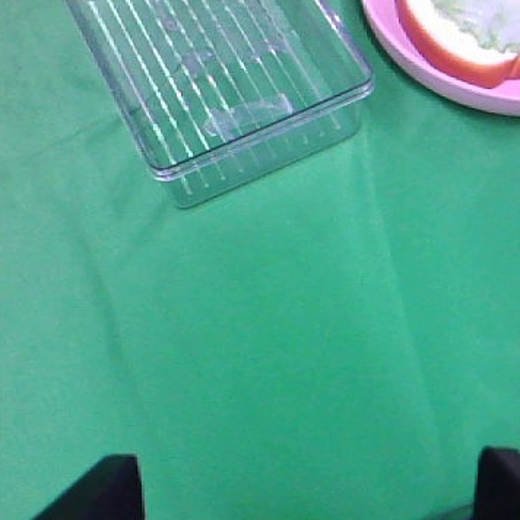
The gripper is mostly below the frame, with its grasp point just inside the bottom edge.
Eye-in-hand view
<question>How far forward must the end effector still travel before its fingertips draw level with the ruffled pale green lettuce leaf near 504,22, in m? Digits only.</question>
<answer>0.363</answer>
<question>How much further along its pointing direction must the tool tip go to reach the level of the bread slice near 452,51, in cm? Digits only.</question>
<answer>35.8</answer>
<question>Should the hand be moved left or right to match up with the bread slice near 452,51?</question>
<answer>right</answer>
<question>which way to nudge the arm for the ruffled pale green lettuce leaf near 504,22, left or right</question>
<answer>right</answer>
